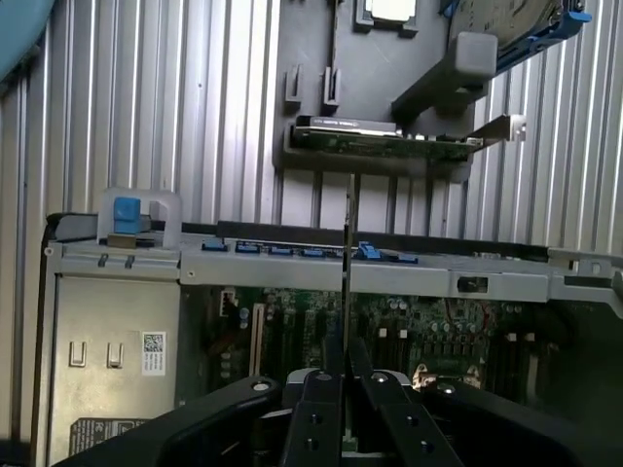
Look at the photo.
Input: What distance separates the point at <276, 121> from the point at <579, 341>? Answer in cm. Just the number.
Output: 34.9
Input: So how far away from us is the point at <579, 341> in this picture? Answer in cm. Just the number.
Output: 34.3
Input: Tell me the distance from the viewpoint to the point at <141, 141>. Answer in cm. Just the number.
Output: 36.5
Input: How far is it from the point at <518, 80> over to the point at <490, 335>? Answer in cm. Just the number.
Output: 27.5
Input: depth from camera for the point at <518, 80>
Answer in cm. Just the number.
Output: 41.1
Input: Let me know the depth of the point at <600, 330>. Answer in cm. Just the number.
Output: 32.1
Input: What's the depth to the point at <39, 127>? Answer in cm. Just the number.
Output: 35.4
Input: Find out if the point at <490, 335> is farther than 86 centimeters from the camera
Output: No.
